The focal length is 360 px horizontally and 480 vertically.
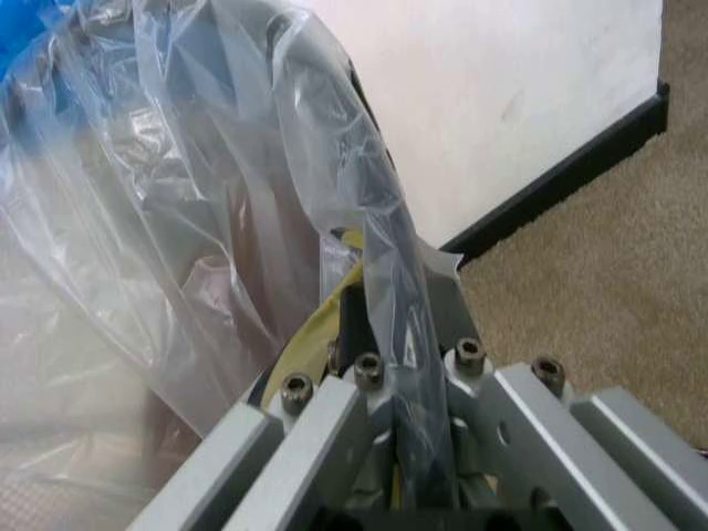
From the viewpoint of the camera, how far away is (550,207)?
1.689ft

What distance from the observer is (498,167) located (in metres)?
0.473

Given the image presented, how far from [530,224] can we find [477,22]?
248 mm

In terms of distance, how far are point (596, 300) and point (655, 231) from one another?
0.095 m

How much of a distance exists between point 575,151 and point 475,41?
21.4 cm

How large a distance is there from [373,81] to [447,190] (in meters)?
0.159

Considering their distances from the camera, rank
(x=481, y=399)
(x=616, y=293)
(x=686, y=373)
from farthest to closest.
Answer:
(x=616, y=293), (x=686, y=373), (x=481, y=399)

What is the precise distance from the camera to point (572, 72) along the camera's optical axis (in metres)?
0.420

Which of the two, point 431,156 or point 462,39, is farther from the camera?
point 431,156

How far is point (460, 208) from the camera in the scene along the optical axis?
497mm

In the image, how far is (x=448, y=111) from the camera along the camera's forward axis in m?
0.415

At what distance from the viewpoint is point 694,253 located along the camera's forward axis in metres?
0.406

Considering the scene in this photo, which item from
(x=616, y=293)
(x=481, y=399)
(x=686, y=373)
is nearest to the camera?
(x=481, y=399)

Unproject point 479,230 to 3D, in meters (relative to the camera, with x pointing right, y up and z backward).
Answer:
(0.188, 0.041, -0.517)

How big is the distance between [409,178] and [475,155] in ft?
0.285

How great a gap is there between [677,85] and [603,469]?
0.644 m

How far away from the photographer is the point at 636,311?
0.412 meters

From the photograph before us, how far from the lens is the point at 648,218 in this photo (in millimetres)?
445

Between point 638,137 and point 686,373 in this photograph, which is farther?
point 638,137

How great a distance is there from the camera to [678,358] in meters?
0.375

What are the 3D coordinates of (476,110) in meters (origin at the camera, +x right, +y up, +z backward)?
(0.149, 0.140, -0.421)

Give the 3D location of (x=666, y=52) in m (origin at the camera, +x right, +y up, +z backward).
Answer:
(0.469, 0.239, -0.523)

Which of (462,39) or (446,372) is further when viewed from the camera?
(462,39)
